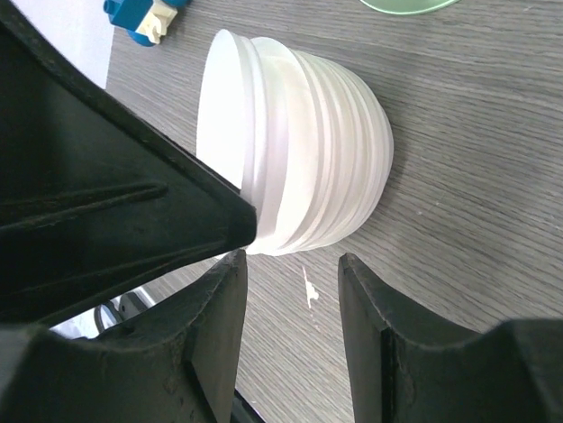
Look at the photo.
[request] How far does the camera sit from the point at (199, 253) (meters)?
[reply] 0.117 meters
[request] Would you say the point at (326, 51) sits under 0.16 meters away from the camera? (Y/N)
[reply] N
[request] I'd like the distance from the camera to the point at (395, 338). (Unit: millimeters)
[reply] 67 millimeters
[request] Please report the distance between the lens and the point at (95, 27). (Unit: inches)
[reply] 16.6 inches
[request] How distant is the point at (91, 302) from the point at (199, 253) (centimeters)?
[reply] 3.2 centimeters
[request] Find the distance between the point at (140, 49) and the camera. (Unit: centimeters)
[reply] 35.3 centimeters
